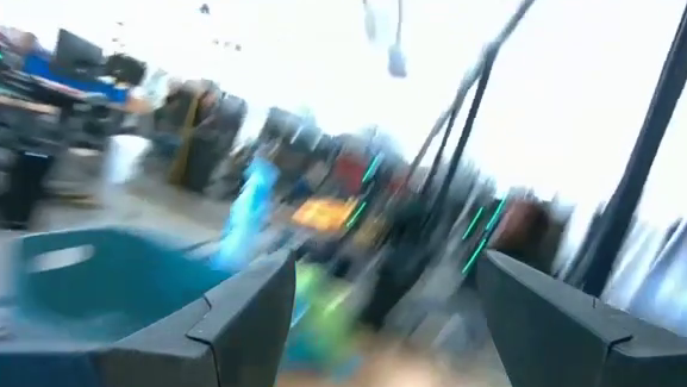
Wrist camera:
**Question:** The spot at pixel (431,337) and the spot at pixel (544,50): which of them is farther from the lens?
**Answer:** The spot at pixel (544,50)

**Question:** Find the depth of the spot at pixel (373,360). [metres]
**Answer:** Approx. 0.66 m

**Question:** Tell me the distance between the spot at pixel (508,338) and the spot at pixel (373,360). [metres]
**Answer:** Approx. 0.62 m

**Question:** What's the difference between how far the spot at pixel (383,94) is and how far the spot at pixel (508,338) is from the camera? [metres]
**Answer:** Approx. 4.09 m

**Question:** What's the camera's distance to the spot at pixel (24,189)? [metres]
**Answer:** Approx. 2.87 m

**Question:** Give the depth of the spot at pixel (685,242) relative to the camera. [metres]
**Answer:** Approx. 2.55 m

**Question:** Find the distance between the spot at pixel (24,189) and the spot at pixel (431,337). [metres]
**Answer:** Approx. 3.29 m

